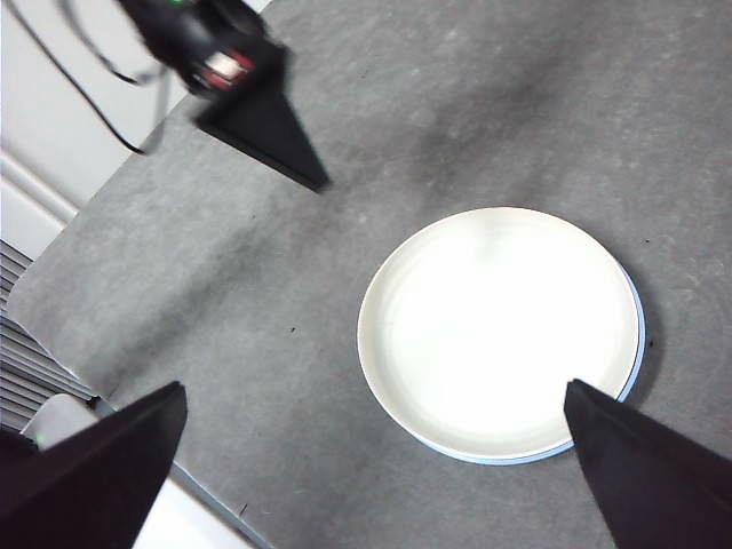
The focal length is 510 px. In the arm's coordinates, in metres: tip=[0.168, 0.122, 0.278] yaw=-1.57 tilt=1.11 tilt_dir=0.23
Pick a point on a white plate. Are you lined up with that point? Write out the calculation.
White plate: pixel (499, 305)
Where the gripper would land if lowered straight down: below the picture
Gap right in the picture ~ -0.002 m
Gap up in the picture ~ 0.186 m
Picture right, in the arm's axes = (cos(yaw), sin(yaw)) = (cos(-1.57), sin(-1.57)) = (0.001, -1.000)
Picture up, in the arm's axes = (-sin(yaw), cos(yaw)) = (1.000, 0.001)
Move = gap right * picture right + gap up * picture up = -0.002 * (0.001, -1.000) + 0.186 * (1.000, 0.001) = (0.186, 0.002) m
New position = tip + move = (0.168, 0.122) + (0.186, 0.002) = (0.354, 0.124) m
Distance to move = sqrt(0.186**2 + 0.002**2) = 0.186 m
Lined up (within 0.02 m)? 0.186 >= 0.02, so no
